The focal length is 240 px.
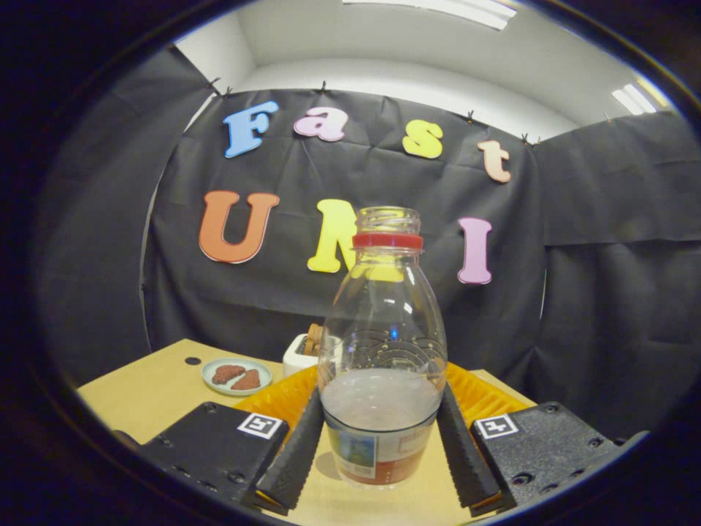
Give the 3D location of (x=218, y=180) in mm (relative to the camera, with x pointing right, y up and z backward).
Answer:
(-551, 388, -820)

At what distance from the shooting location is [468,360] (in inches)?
31.56

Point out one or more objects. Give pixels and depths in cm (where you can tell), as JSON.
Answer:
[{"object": "red neck ring", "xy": [388, 241]}, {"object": "white box", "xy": [301, 361], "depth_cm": 43.1}, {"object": "orange ribbed mat", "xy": [288, 398], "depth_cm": 9.1}, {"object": "small plate", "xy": [236, 376], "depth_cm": 52.5}, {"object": "pale wooden table", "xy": [148, 394]}]

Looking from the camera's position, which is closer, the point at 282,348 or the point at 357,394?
the point at 357,394

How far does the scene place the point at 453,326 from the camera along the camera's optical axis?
2.657 ft

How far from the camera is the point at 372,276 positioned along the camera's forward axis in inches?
3.60

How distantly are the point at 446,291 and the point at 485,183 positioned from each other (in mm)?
591

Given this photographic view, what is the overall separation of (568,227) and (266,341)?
4.495ft

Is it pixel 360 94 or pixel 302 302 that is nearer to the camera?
pixel 302 302

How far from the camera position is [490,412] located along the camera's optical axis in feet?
0.22

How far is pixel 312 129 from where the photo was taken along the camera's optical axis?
86.0cm

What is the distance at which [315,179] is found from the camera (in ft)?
2.75

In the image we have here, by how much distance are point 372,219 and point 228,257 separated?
2.717 ft

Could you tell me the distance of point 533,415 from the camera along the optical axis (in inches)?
1.94

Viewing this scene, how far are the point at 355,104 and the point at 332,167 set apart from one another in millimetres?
446

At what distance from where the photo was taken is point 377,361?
0.08 m

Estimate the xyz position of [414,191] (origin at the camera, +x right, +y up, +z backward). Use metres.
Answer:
(0.240, 0.323, -0.867)

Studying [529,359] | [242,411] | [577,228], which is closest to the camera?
[242,411]
